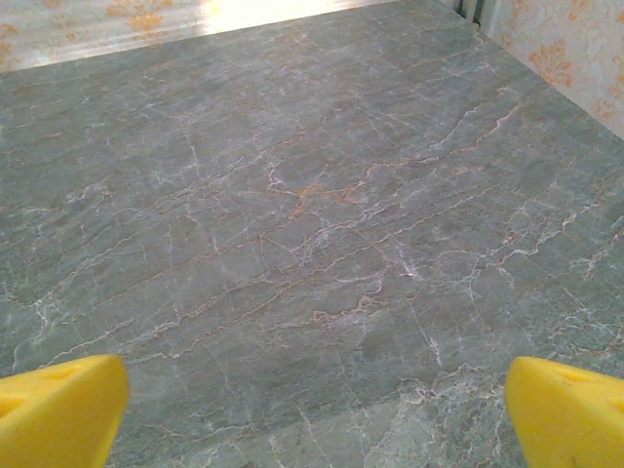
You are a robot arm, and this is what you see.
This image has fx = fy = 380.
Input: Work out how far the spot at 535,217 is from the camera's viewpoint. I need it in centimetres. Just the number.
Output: 21
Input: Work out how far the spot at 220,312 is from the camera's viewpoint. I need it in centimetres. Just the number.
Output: 18
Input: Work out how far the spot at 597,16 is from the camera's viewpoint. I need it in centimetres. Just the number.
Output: 30
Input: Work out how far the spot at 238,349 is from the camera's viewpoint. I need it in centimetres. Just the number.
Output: 17
